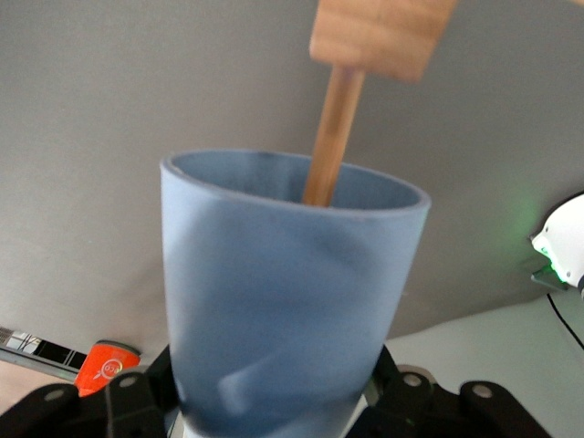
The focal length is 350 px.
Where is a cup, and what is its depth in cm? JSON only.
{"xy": [285, 287], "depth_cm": 8.1}
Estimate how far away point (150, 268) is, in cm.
85.2
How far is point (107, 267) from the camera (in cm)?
87.8
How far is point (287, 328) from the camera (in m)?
0.087
